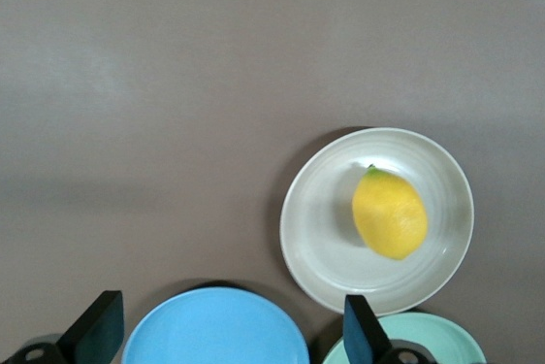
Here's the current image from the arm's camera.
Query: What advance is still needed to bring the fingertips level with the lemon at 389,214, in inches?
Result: Roughly 6.8 inches.
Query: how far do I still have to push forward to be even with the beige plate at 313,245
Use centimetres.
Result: Roughly 22.7 centimetres.
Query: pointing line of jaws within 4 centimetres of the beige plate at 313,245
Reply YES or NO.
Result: NO.
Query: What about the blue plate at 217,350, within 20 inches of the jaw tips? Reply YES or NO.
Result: YES.
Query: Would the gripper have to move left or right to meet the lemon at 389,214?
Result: Right.
